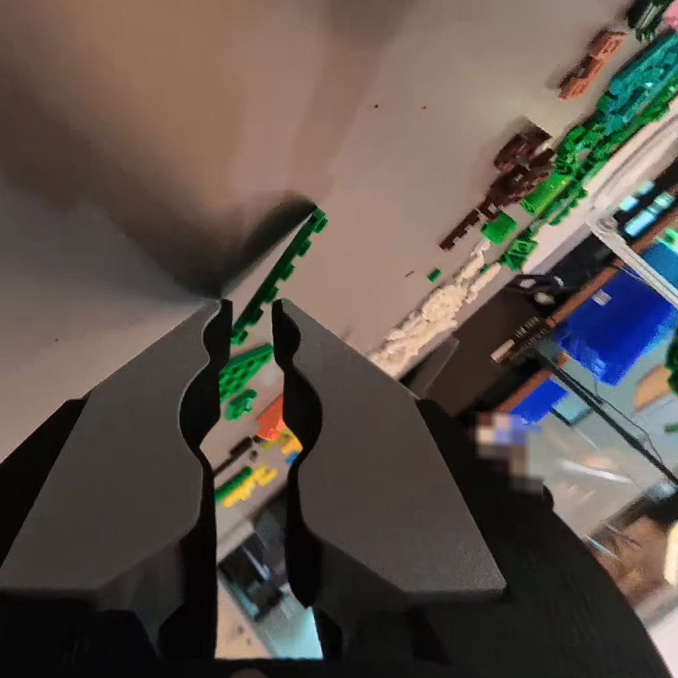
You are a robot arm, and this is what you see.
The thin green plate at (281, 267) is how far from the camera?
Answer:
14.7 centimetres
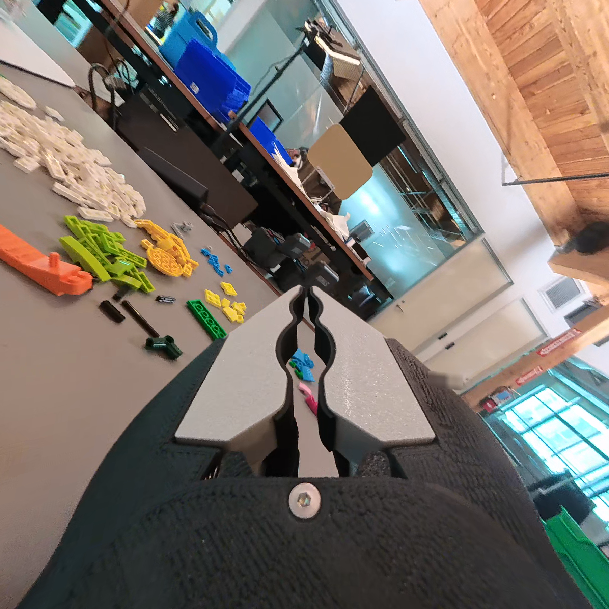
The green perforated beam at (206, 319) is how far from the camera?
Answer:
23.5 centimetres
